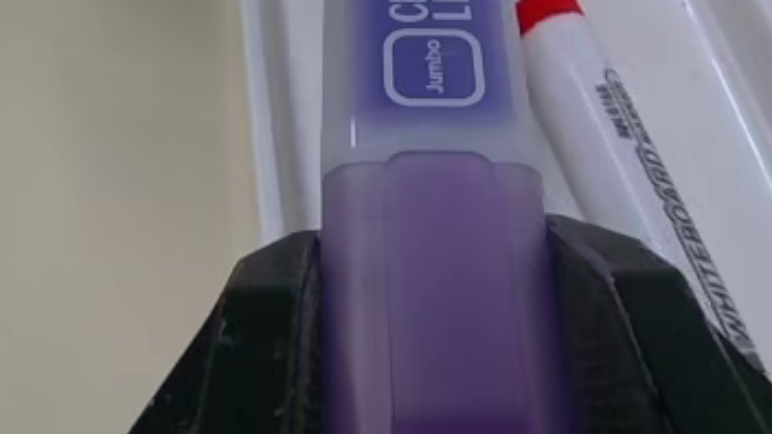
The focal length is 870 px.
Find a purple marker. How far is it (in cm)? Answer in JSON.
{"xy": [444, 360], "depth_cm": 8.3}
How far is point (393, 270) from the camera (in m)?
0.089
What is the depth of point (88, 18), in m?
0.165
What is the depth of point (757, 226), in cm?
14.0
